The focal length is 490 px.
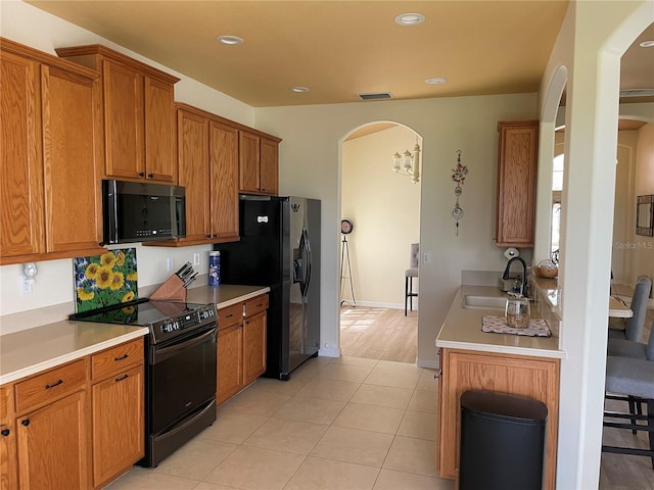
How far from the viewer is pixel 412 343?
19.4 feet

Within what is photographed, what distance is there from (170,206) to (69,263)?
2.36 ft

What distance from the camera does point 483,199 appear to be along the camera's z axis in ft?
15.3

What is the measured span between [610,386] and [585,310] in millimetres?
645

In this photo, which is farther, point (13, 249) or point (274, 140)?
point (274, 140)

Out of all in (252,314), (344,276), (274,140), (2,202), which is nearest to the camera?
(2,202)

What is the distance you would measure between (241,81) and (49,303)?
2355mm

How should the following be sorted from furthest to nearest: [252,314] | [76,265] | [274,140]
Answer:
[274,140] → [252,314] → [76,265]

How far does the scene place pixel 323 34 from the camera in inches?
120

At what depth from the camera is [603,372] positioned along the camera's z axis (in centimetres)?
236

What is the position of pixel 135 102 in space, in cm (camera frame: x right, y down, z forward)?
(-117, -87, 301)

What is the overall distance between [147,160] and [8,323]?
121cm

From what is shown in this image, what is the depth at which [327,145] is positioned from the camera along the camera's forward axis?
5.11 metres

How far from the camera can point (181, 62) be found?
3.69 m

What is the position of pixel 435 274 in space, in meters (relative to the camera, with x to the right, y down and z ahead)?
(1.07, 0.29, 4.84)

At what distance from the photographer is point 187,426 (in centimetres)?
319

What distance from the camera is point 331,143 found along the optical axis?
16.7 feet

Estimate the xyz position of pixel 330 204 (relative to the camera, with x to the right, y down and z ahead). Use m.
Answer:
(0.04, -0.42, 5.15)

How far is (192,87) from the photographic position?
4.19m

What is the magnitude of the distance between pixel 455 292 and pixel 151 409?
3009mm

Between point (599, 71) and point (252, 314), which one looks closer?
point (599, 71)

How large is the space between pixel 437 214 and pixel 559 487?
2.78 metres

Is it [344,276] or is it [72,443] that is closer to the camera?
[72,443]
